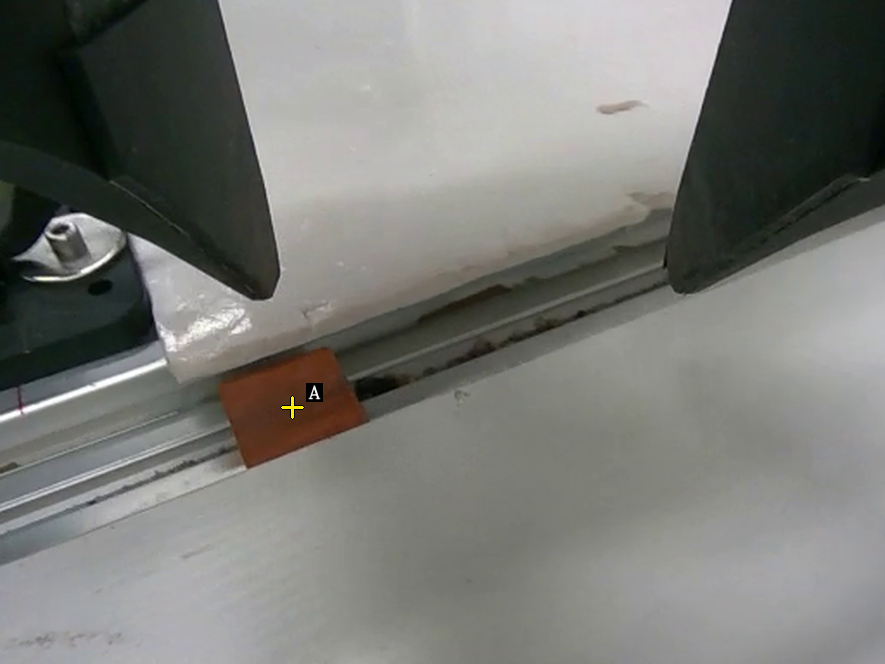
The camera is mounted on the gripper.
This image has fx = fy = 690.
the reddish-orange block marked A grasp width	3 centimetres
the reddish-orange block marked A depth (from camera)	16 centimetres
